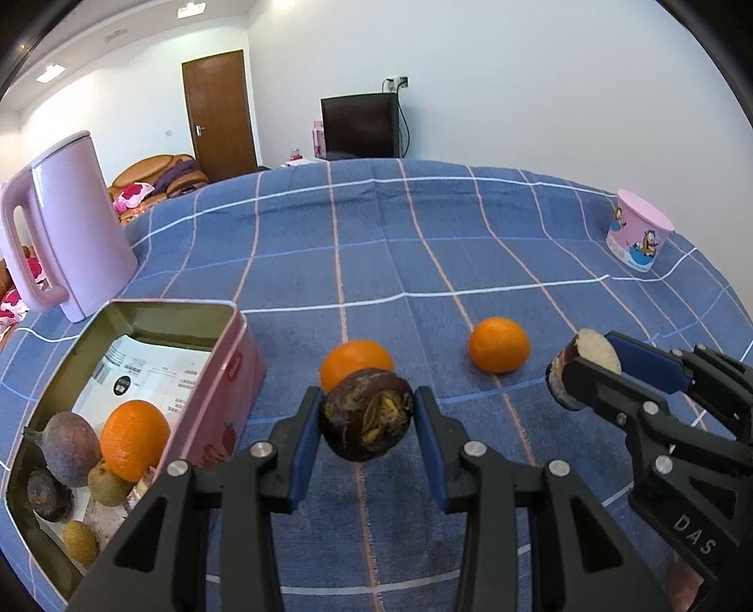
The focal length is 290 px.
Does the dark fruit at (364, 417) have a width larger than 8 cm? no
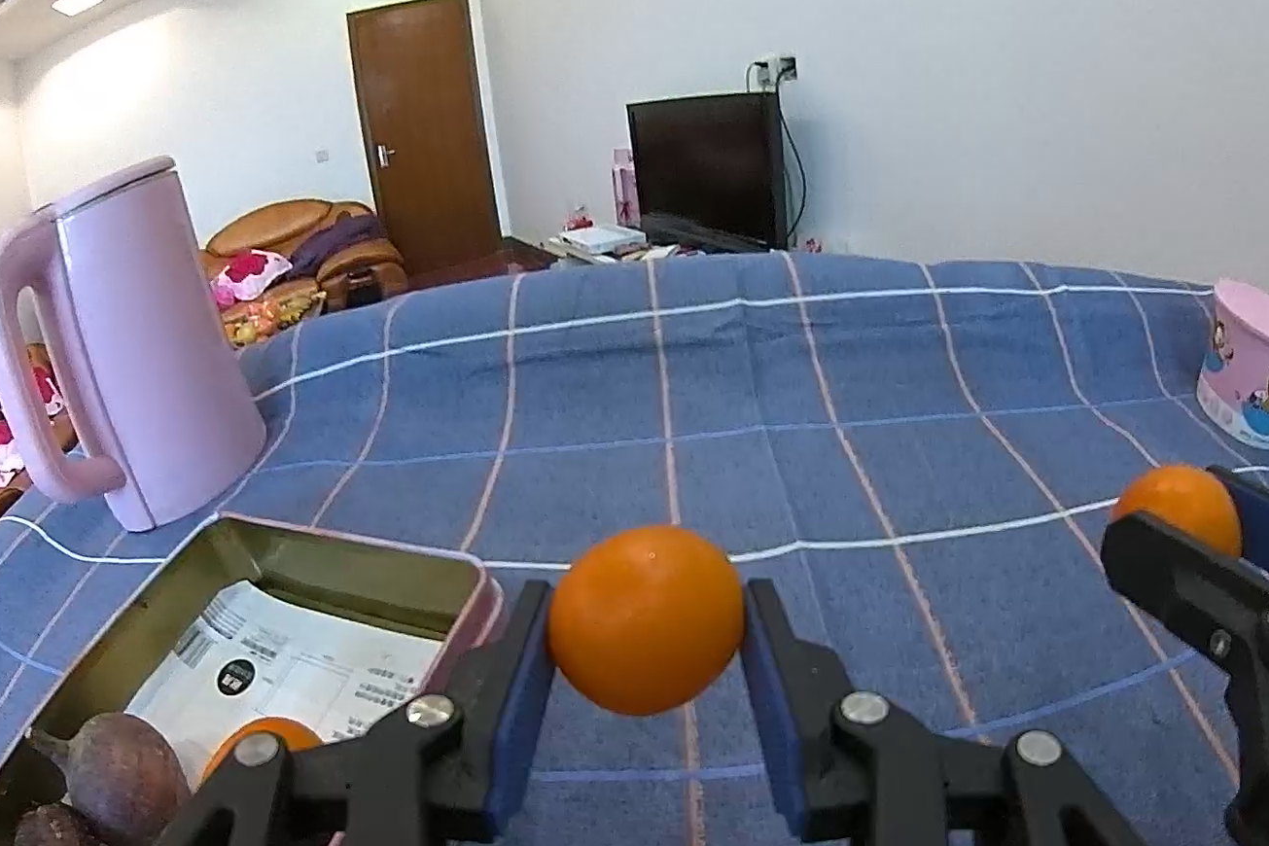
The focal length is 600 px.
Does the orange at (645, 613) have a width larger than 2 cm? yes
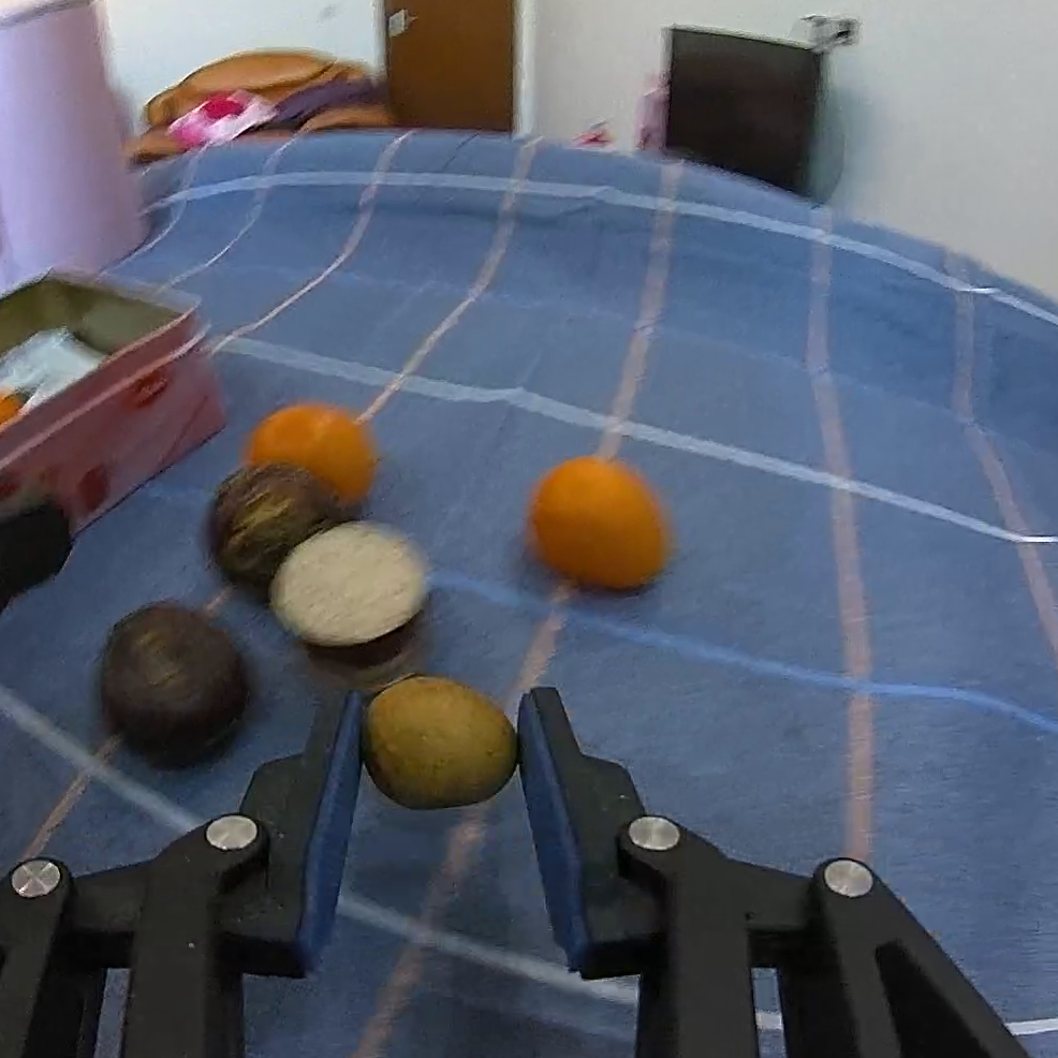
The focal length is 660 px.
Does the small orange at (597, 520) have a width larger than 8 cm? no
